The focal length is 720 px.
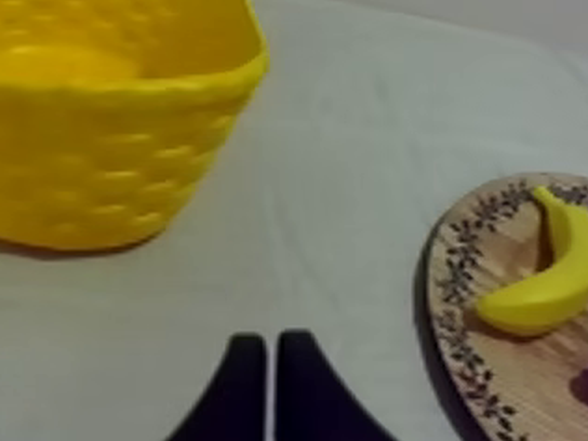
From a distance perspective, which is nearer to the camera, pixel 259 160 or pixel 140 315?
pixel 140 315

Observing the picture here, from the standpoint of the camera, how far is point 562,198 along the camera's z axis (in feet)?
1.693

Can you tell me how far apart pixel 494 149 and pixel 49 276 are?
362 mm

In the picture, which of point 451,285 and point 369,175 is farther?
point 369,175

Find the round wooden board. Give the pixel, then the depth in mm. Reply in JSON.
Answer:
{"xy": [505, 384], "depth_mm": 370}

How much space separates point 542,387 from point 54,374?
0.258 m

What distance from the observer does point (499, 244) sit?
46.0 centimetres

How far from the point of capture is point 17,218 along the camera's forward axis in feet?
1.126

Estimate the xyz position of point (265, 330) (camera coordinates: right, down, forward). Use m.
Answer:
(-0.015, 0.057, 0.371)

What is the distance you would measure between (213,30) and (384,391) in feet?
0.781

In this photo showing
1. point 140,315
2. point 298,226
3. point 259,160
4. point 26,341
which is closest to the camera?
point 26,341

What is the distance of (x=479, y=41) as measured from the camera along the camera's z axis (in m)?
0.721

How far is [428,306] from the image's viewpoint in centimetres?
39.8

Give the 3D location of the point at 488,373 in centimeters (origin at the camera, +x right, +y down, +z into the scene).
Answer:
(10.4, 8.2, 37.1)

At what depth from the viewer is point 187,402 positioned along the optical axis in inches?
12.72

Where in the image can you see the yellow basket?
[71,75]

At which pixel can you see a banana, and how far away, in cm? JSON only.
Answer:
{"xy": [551, 274], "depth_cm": 40.2}

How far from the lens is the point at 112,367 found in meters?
0.328

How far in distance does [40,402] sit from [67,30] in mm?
298

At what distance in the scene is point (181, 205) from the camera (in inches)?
15.30
